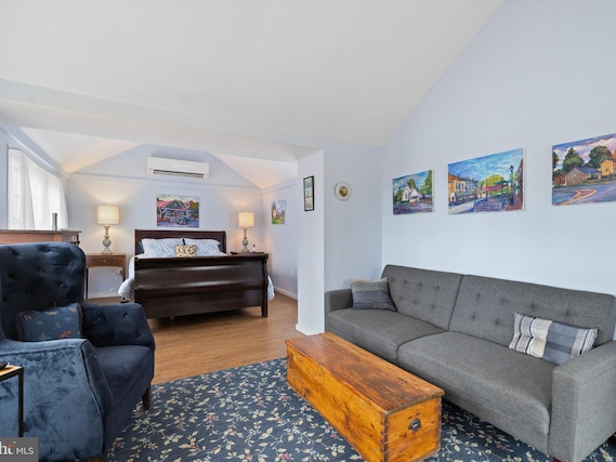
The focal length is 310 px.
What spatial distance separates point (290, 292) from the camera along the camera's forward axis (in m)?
5.78

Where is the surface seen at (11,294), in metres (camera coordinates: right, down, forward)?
(-1.60, 0.34, 1.70)

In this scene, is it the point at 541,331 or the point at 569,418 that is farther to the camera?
the point at 541,331

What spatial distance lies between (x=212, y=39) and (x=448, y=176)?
89.1 inches

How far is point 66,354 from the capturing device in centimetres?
138

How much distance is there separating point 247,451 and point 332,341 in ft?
2.95

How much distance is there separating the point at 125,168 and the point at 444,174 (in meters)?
5.29

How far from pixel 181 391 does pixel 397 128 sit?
322cm

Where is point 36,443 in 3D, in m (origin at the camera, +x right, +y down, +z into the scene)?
(-1.18, 0.92, 1.36)

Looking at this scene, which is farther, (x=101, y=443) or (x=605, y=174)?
(x=605, y=174)

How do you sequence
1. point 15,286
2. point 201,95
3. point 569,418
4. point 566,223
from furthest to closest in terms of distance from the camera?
point 201,95, point 566,223, point 15,286, point 569,418

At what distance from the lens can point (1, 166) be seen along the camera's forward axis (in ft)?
9.26

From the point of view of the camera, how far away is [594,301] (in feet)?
6.15

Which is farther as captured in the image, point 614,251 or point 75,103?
point 75,103

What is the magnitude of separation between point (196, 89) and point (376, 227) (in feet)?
7.66

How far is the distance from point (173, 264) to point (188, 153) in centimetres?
283

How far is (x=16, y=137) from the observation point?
10.2 feet

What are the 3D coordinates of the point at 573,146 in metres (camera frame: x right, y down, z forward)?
(1.75, -0.56, 2.06)

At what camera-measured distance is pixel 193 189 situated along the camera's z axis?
6.16 metres

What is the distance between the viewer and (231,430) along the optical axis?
74.0 inches

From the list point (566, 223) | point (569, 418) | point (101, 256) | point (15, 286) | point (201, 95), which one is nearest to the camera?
point (569, 418)

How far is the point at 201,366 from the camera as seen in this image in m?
2.77

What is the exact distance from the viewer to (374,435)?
1.50 m
